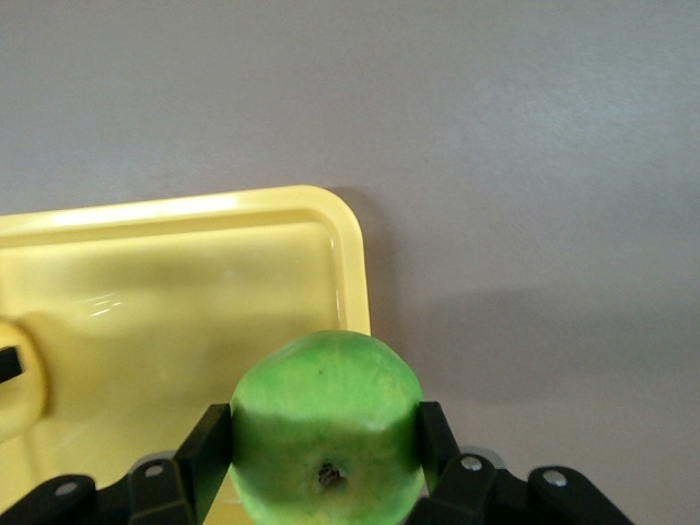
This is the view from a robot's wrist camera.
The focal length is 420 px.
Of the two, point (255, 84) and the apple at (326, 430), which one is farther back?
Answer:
Point (255, 84)
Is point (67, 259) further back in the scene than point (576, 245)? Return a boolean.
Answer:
True
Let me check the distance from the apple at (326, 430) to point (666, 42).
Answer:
28.3 cm
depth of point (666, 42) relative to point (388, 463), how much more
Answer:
10.2 cm
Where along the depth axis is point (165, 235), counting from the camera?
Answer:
30.0 cm
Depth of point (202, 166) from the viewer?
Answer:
29.5 cm
